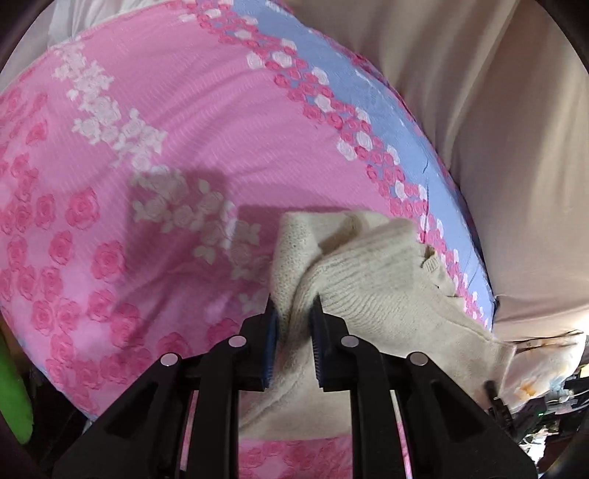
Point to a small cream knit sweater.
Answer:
(383, 272)

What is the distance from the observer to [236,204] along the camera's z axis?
0.655ft

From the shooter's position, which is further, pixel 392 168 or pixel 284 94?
pixel 392 168

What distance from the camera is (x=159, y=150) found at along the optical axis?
17.5cm

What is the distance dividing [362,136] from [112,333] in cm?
40.3

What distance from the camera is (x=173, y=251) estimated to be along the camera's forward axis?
16.6 centimetres

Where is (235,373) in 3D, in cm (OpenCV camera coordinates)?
(-1.9, 4.4, 6.3)

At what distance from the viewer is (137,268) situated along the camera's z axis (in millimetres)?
150

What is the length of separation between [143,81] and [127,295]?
9.27 inches

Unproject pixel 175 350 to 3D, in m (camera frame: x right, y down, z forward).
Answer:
(-0.097, 0.090, 0.150)

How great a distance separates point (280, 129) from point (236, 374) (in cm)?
24.9

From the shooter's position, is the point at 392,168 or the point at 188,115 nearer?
the point at 188,115

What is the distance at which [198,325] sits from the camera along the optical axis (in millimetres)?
165

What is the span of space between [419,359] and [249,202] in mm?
186

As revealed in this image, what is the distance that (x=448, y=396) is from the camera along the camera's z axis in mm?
43

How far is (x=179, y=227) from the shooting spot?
0.172 meters

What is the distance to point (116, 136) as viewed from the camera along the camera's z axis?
0.505 feet
